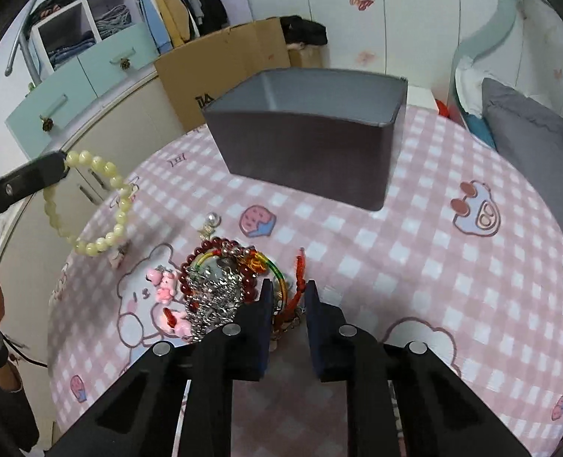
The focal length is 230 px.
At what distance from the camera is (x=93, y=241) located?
203 mm

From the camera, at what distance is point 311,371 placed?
101 millimetres

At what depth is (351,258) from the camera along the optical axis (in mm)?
135

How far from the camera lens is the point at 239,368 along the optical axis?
62mm

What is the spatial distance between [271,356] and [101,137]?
0.93m

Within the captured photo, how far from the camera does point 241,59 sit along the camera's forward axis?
0.57 m

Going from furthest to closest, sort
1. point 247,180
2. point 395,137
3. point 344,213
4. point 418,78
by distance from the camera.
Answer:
point 418,78 > point 247,180 > point 344,213 > point 395,137

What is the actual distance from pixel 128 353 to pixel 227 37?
30.08 inches

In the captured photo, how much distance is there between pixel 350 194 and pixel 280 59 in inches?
34.32

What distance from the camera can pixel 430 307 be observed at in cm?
10.5

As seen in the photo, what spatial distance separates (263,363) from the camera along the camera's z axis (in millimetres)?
66

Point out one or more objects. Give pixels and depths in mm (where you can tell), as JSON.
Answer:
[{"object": "pink charm", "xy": [163, 281], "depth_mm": 148}, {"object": "red cord", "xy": [300, 265]}, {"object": "open grey tin box", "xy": [307, 155], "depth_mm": 141}, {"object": "pink checked tablecloth", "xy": [437, 266], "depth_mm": 117}]

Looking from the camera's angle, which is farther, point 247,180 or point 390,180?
point 247,180

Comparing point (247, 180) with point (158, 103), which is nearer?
point (247, 180)

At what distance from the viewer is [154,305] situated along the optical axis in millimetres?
142

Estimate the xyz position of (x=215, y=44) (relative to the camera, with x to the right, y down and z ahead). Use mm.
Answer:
(-211, -577, 528)

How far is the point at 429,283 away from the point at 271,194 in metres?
0.13

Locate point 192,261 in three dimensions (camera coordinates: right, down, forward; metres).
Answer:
(-0.063, 0.023, 0.152)
